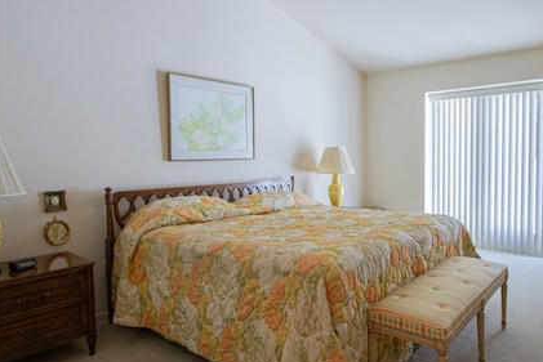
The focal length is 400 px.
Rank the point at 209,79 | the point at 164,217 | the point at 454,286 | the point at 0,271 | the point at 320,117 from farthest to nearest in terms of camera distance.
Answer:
the point at 320,117, the point at 209,79, the point at 164,217, the point at 0,271, the point at 454,286

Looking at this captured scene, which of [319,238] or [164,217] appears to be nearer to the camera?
[319,238]

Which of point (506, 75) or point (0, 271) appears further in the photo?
point (506, 75)

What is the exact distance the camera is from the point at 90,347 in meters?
2.85

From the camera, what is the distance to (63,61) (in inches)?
124

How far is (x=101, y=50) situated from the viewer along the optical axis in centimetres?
333

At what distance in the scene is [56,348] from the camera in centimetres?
298

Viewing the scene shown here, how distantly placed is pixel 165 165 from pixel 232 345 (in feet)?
6.45

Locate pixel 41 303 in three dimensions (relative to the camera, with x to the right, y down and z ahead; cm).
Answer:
(-137, 74, 265)

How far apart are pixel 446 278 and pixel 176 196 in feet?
7.93

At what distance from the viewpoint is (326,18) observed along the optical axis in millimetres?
4591

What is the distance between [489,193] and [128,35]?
177 inches

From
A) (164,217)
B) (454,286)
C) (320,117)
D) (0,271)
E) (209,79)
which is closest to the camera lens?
(454,286)

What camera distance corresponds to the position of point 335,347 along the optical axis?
1818mm

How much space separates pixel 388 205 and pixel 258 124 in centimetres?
254

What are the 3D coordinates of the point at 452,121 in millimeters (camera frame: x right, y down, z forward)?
(2499, -820, 5176)

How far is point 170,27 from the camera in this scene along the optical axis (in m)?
3.74

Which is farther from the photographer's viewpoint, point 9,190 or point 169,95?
point 169,95

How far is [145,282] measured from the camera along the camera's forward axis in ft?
9.88

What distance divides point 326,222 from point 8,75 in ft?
8.08

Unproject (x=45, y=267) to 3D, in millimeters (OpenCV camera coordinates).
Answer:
(-1402, 542, 2750)

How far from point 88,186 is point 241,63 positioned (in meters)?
1.98

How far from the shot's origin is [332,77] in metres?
5.42
